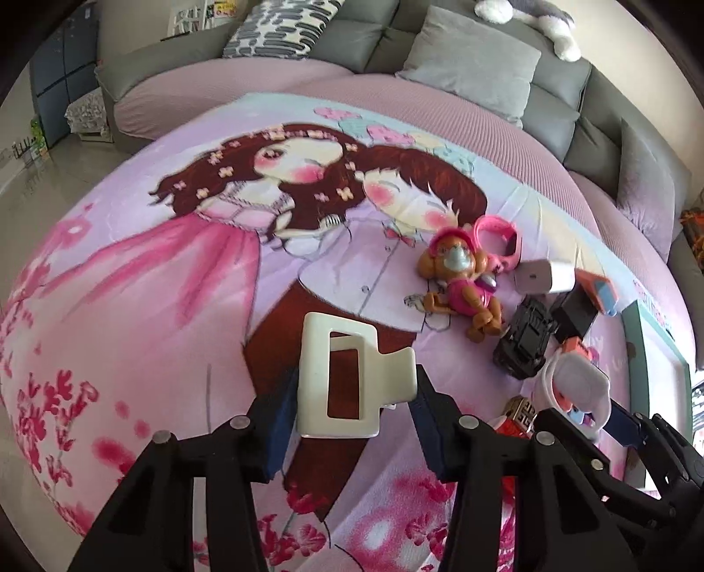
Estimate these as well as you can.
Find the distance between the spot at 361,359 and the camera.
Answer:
115 millimeters
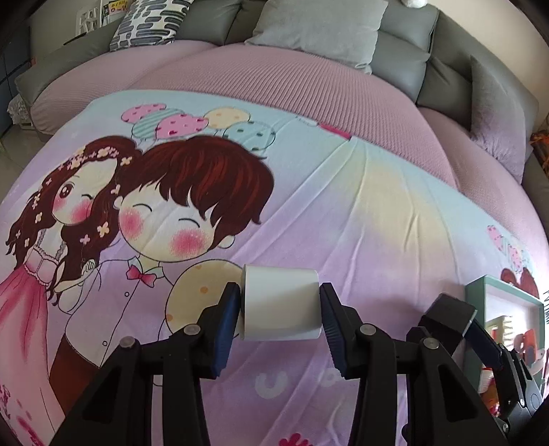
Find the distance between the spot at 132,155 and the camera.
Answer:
189 millimeters
